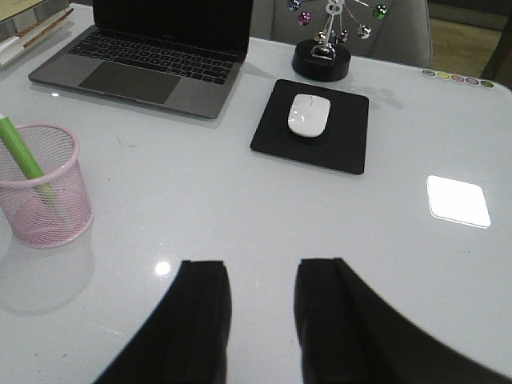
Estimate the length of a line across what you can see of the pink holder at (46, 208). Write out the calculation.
Real size ≈ 12.6 cm
Edges: (29, 125), (53, 245)
Apparent size = √((53 - 29)² + (245 - 125)²) = 122 px
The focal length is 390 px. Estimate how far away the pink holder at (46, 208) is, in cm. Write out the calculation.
Distance = focal length × real size / apparent size = 390 × 12.6 / 122 = 40.3 cm
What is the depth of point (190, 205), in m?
0.477
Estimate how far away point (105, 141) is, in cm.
54.3
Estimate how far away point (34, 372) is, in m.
0.331
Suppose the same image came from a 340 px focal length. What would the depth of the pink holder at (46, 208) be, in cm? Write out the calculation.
Distance = focal length × real size / apparent size = 340 × 12.6 / 122 = 35.1 cm
